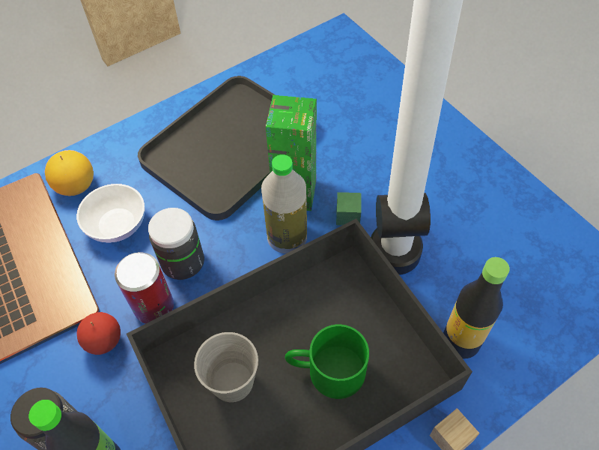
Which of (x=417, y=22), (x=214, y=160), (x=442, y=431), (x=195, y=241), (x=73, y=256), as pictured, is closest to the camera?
(x=417, y=22)

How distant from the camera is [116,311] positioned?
101.7cm

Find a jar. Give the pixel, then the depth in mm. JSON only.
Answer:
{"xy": [176, 243], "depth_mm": 955}

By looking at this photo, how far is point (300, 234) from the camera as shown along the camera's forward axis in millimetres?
1038

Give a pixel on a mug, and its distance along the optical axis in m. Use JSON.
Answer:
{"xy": [335, 361], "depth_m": 0.955}

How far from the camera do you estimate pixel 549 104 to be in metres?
2.182

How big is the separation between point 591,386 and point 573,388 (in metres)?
0.050

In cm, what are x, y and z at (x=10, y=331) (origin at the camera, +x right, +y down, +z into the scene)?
(-45.7, 16.9, 98.7)

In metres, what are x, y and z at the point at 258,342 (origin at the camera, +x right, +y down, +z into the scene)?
(-0.064, 0.184, 0.979)

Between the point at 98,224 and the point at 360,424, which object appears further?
the point at 98,224

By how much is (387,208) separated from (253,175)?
0.320 meters

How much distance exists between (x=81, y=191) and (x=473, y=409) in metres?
0.758

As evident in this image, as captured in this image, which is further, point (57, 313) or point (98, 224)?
point (98, 224)

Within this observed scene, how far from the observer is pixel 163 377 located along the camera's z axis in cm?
95.1

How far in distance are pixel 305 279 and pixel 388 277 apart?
0.466 feet

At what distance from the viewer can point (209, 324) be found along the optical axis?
0.998 m

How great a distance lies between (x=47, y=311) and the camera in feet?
3.302

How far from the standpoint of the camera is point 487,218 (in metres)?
1.103

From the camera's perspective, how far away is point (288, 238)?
103.2 centimetres
